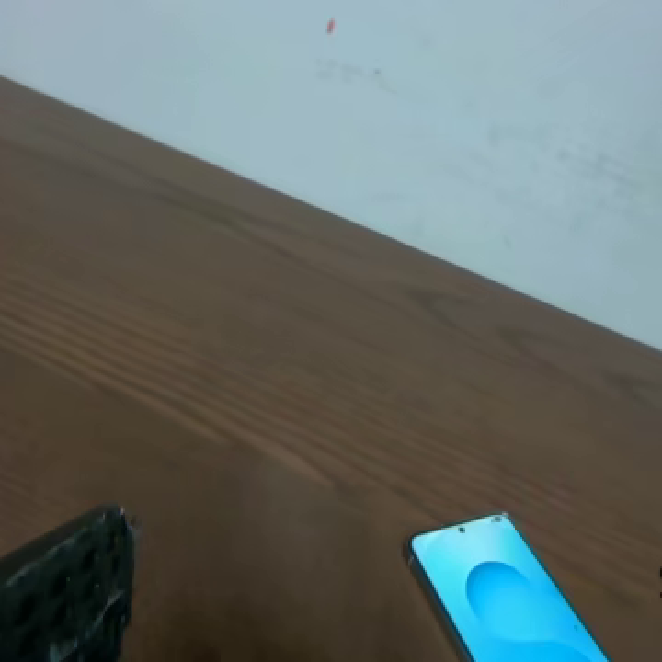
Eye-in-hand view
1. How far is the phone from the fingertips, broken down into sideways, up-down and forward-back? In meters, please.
0.051 meters to the right; 0.171 meters down; 0.120 meters forward
